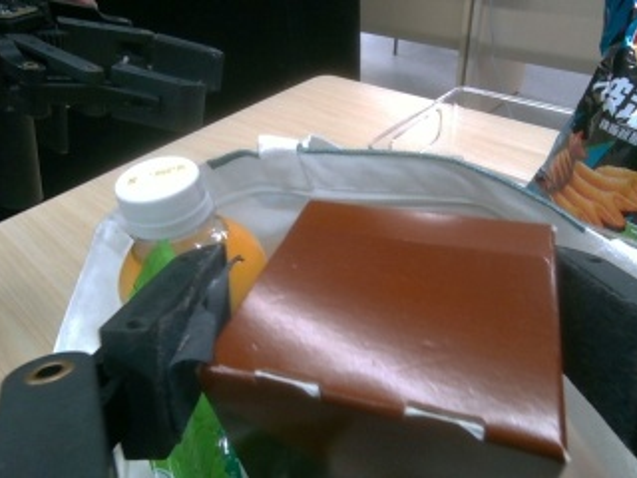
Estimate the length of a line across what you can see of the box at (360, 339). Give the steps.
Real span ≈ 5.4 cm
Edges: (219, 339), (560, 339)
Span in the image = 560 − 219 = 341 px
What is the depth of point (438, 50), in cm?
259.0
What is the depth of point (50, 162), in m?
1.09
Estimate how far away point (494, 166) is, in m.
0.45
